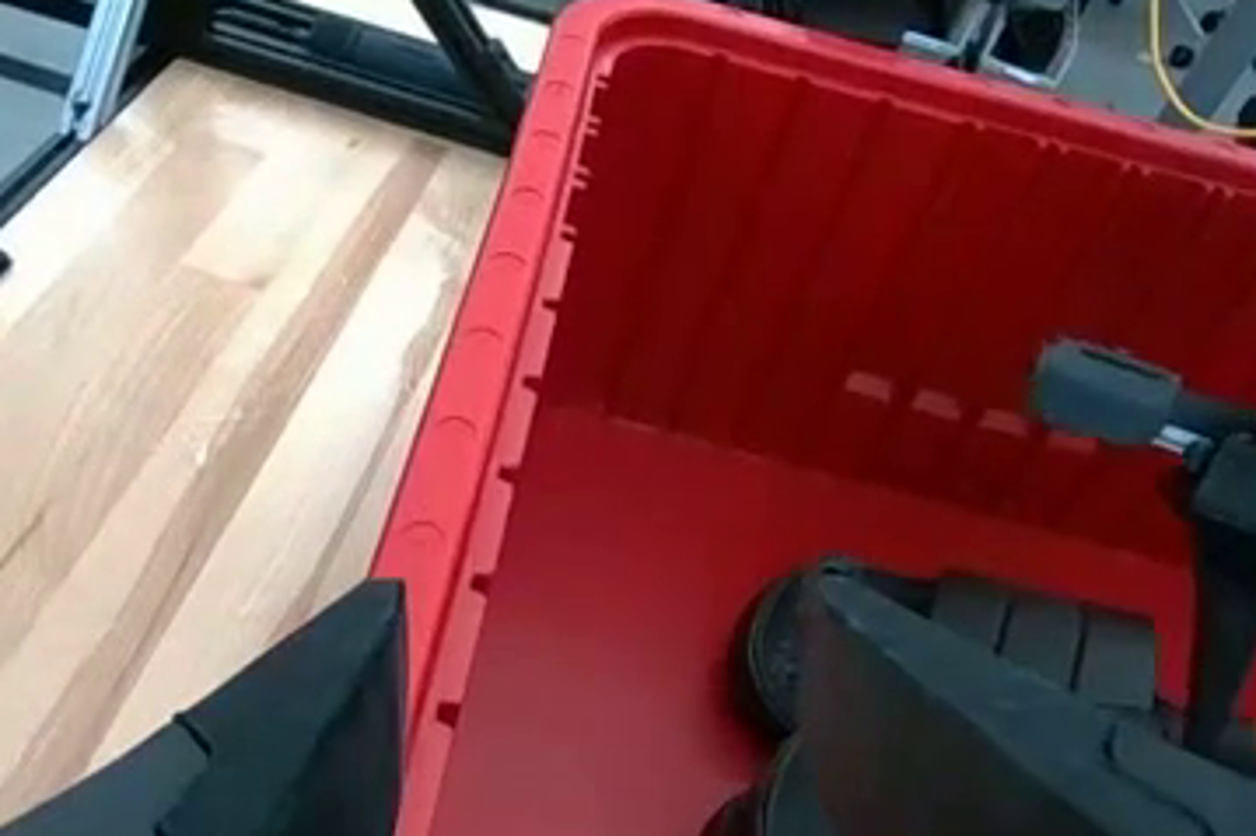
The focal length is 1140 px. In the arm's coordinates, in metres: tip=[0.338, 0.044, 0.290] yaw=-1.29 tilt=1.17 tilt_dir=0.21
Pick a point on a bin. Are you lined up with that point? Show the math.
Bin: at (813, 225)
Going straight down, the gripper lands: below the image
Error right in the image ≈ 0.150 m
Error up in the image ≈ 0.331 m
Image right, in the arm's axes = (cos(yaw), sin(yaw)) = (cos(-1.29), sin(-1.29)) = (0.277, -0.961)
Image up, in the arm's axes = (-sin(yaw), cos(yaw)) = (0.961, 0.277)
Move = error right · image right + error up · image up = 0.150 · (0.277, -0.961) + 0.331 · (0.961, 0.277) = (0.360, -0.052) m
New position = tip + move = (0.338, 0.044) + (0.360, -0.052) = (0.698, -0.008) m
Length of the move = √(0.360² + (-0.052)²) = 0.364 m
Lined up (within 0.02 m)? 0.364 ≥ 0.02, so no
